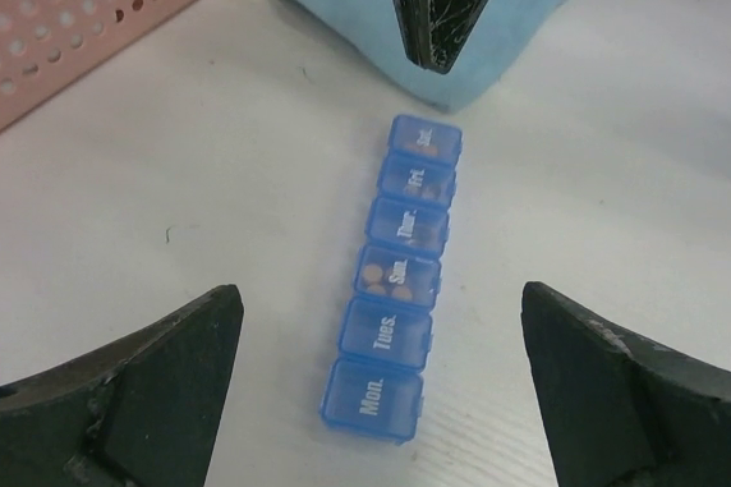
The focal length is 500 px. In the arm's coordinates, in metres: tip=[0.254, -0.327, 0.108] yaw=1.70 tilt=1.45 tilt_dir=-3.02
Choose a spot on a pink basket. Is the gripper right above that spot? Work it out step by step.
Pink basket: pixel (60, 0)
Going straight down, the gripper lands at: (362, 363)
Error right in the image ≈ -0.162 m
Error up in the image ≈ 0.173 m
Image right, in the arm's axes = (cos(yaw), sin(yaw)) = (cos(1.70), sin(1.70)) = (-0.129, 0.992)
Image up, in the arm's axes = (-sin(yaw), cos(yaw)) = (-0.992, -0.129)
Move = error right × image right + error up × image up = -0.162 × (-0.129, 0.992) + 0.173 × (-0.992, -0.129) = (-0.151, -0.183) m
Target = tip + move = (0.254, -0.327) + (-0.151, -0.183) = (0.103, -0.510) m
Distance to move = √((-0.151)² + (-0.183)²) = 0.237 m
Lined up (within 0.02 m)? 0.237 ≥ 0.02, so no
